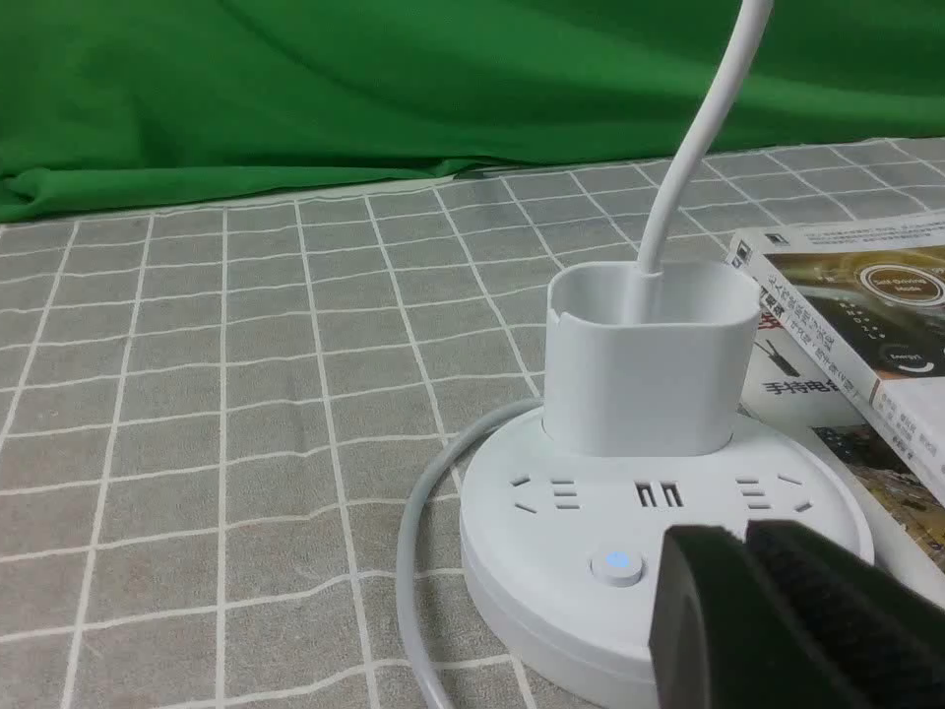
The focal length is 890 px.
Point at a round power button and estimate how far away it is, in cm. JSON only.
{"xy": [617, 564], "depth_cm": 27.3}
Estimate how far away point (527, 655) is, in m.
0.278
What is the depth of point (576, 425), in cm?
31.7
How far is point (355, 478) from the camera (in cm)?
35.9
